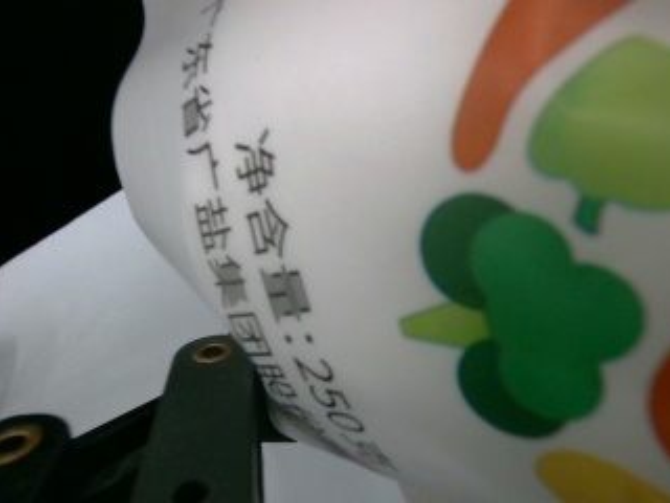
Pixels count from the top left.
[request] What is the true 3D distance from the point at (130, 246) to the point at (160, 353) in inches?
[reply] 4.5 inches
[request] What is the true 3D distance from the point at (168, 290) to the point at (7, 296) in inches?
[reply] 6.2 inches
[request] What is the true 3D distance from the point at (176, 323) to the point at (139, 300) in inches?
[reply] 1.7 inches
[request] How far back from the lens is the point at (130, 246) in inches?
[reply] 12.5 inches
